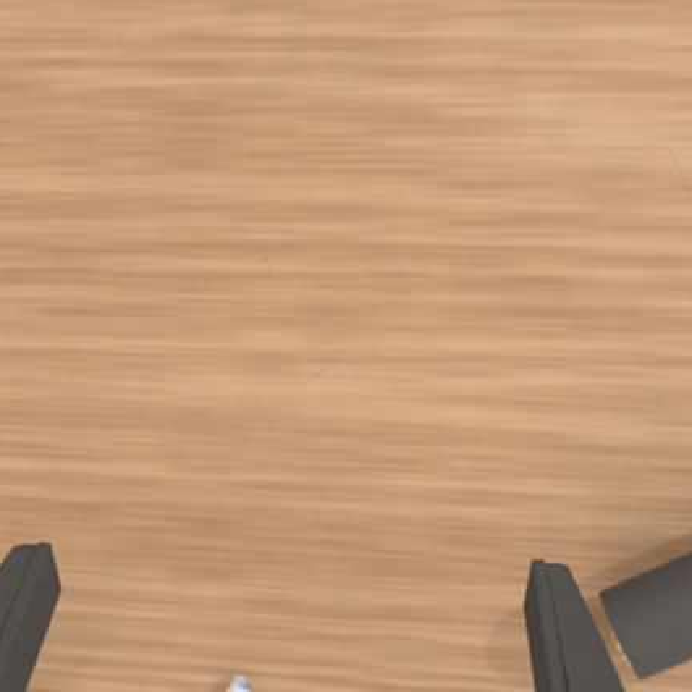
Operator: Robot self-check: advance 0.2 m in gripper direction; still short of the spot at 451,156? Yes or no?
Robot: No.
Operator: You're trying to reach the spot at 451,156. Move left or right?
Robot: Right.
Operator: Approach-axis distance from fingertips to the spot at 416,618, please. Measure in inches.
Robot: Approximately 1.6 in.
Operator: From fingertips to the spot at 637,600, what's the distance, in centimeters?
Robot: Approximately 8.1 cm.
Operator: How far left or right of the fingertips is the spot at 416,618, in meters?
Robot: Right by 0.020 m.
